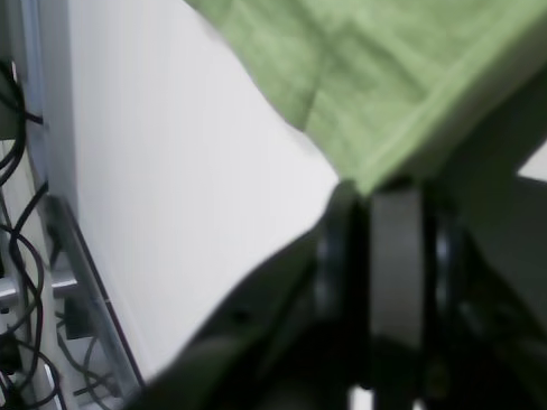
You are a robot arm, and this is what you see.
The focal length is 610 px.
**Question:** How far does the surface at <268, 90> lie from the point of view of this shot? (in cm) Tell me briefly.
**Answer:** The depth of the surface at <268, 90> is 20.2 centimetres.

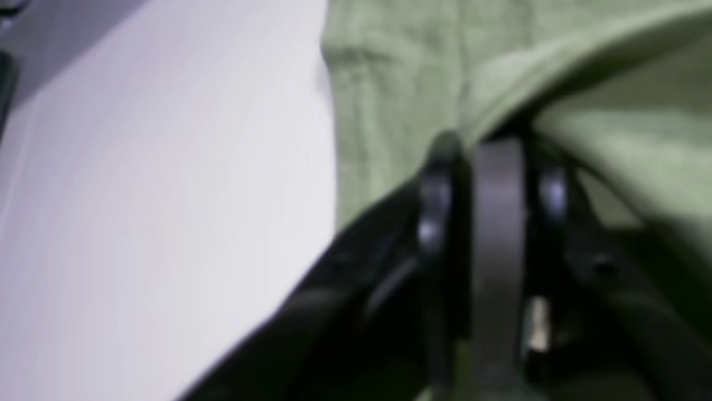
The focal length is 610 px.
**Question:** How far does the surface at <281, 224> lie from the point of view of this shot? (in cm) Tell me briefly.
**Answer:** The depth of the surface at <281, 224> is 21.4 centimetres.

